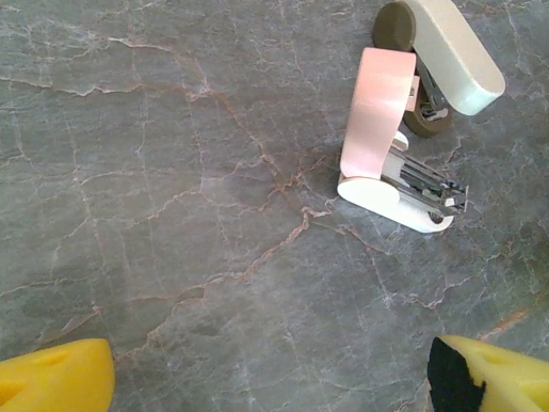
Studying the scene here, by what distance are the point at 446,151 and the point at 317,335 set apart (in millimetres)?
121

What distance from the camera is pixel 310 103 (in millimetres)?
191

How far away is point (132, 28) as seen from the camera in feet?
0.534

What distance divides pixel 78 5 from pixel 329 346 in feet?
0.542

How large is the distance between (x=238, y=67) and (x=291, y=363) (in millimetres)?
123

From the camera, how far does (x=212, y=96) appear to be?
171mm

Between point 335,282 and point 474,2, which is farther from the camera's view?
point 474,2

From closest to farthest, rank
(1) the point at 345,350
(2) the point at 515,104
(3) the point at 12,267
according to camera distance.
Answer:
(3) the point at 12,267 → (1) the point at 345,350 → (2) the point at 515,104

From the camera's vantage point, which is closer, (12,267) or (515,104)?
(12,267)

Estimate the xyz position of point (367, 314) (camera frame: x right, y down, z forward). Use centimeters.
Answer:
(4.0, 4.7, 18.2)

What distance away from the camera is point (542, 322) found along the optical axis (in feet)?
0.740

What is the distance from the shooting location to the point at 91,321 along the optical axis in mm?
137

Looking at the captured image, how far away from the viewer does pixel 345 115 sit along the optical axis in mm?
198

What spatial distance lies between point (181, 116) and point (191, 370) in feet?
0.312

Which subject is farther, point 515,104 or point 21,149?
point 515,104

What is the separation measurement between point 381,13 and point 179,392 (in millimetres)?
191

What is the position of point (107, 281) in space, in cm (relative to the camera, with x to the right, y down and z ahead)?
(-5.7, 2.6, 14.1)

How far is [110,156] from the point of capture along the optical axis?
0.492 ft

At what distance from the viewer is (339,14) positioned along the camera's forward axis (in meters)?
0.209

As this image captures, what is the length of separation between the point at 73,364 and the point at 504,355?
0.269 feet

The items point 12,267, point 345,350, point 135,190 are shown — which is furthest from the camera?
point 345,350

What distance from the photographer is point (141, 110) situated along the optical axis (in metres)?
0.158

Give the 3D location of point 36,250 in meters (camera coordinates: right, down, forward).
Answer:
(-0.078, 0.014, 0.134)
